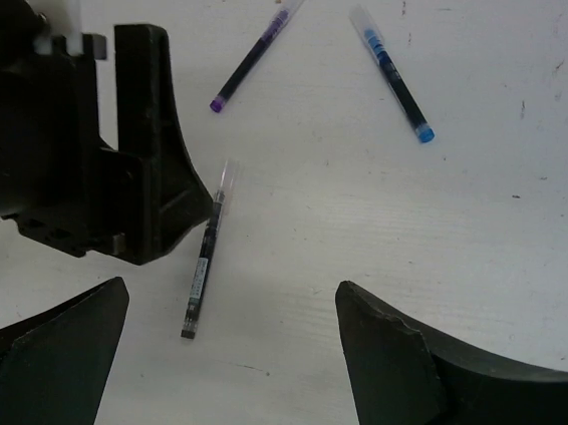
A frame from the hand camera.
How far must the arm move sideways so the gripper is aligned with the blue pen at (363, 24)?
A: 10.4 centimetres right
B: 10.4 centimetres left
A

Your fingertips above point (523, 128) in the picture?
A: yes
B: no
B

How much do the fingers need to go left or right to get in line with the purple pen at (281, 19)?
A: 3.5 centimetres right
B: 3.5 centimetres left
A

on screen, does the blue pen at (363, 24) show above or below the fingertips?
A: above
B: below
A

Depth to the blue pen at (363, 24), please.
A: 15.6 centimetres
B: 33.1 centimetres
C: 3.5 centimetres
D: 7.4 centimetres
B

